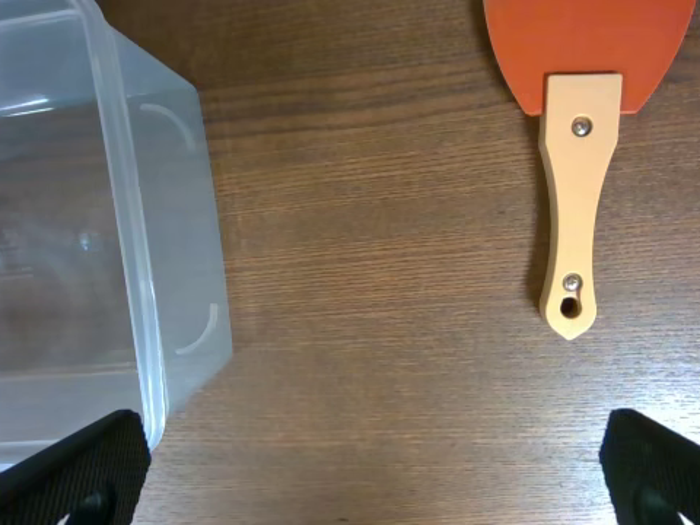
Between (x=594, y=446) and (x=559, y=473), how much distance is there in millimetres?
24

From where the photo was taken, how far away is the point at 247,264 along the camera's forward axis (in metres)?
0.278

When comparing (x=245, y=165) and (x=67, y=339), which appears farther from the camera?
(x=67, y=339)

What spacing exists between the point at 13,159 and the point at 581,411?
36.6 centimetres

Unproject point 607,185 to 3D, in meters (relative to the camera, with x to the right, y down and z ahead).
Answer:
(0.133, -0.040, 0.239)

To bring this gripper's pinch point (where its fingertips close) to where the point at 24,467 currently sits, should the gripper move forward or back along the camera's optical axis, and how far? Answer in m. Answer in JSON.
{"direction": "back", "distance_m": 0.025}

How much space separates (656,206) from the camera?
0.236 m

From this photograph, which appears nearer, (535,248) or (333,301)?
(535,248)

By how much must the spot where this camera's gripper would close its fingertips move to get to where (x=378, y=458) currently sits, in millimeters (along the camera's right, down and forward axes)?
(13, 80, 181)

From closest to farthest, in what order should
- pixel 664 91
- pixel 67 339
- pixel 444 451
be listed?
pixel 664 91 < pixel 444 451 < pixel 67 339

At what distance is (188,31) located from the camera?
27.0 cm

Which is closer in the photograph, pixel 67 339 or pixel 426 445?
pixel 426 445

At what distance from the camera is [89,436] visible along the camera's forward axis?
0.081 m

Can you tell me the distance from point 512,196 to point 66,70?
0.258 meters

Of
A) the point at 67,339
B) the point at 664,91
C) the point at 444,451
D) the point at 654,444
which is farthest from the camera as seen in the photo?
the point at 67,339

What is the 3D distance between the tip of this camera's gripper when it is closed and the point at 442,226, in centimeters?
17.6

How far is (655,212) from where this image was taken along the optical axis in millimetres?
236

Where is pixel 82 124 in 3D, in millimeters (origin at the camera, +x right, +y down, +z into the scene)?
(-160, -82, 287)

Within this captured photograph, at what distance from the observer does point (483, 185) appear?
9.83 inches

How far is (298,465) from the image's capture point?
28.5 cm

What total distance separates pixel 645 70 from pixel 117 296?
1.030 ft

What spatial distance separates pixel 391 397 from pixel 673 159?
19.4 cm

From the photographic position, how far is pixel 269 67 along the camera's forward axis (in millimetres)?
264

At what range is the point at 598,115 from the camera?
0.726 feet

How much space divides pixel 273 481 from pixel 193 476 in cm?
5.2

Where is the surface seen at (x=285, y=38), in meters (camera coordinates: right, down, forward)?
(-0.035, -0.123, 0.261)

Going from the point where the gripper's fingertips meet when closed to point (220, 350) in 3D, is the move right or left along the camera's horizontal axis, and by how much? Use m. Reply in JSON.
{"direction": "left", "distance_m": 0.077}
